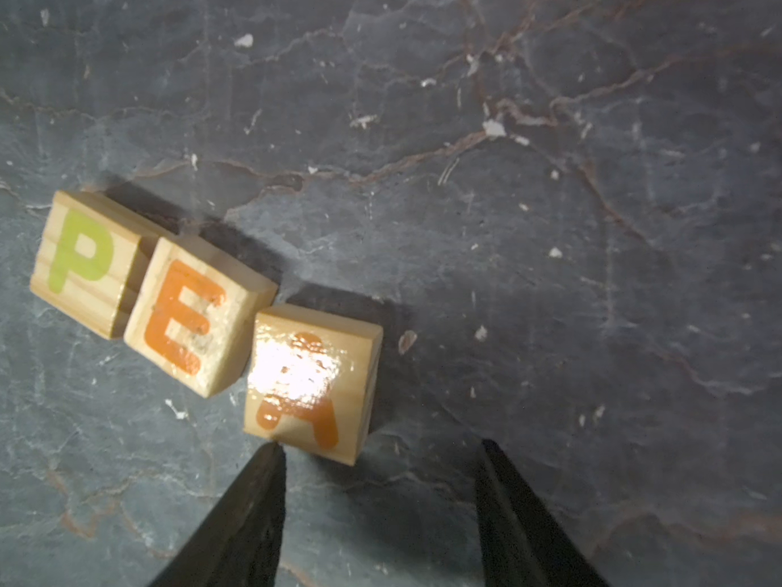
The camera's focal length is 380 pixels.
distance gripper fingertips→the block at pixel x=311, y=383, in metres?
Roughly 0.028 metres
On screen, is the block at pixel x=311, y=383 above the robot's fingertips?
Yes
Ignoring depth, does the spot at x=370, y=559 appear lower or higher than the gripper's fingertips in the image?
Lower
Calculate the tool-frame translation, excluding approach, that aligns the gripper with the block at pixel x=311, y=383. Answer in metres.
0.018 metres left, 0.021 metres up
